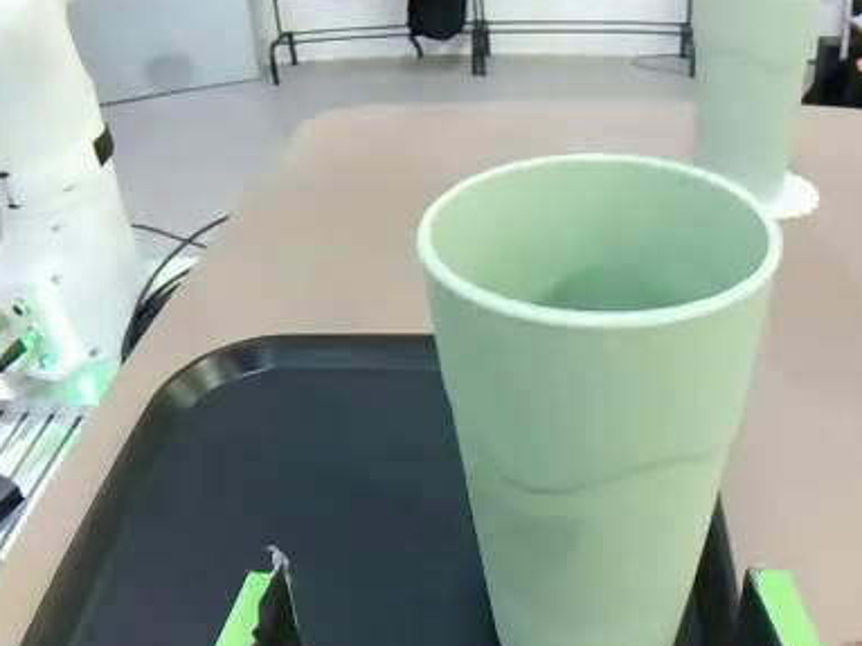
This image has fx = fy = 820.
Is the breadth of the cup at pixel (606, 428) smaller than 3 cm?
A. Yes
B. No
B
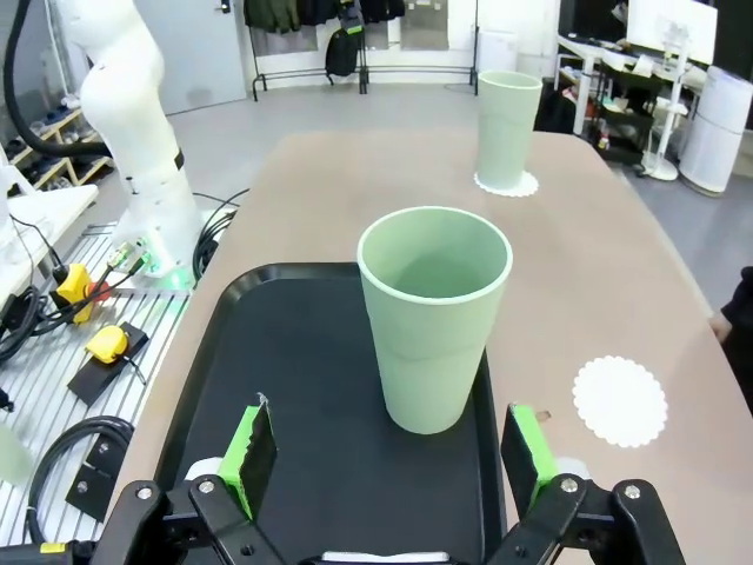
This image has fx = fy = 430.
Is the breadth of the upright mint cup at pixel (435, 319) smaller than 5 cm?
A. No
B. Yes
A
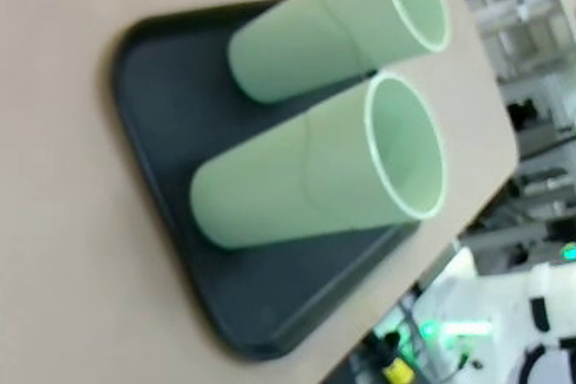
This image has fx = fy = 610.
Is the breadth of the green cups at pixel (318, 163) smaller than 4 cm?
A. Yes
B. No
B
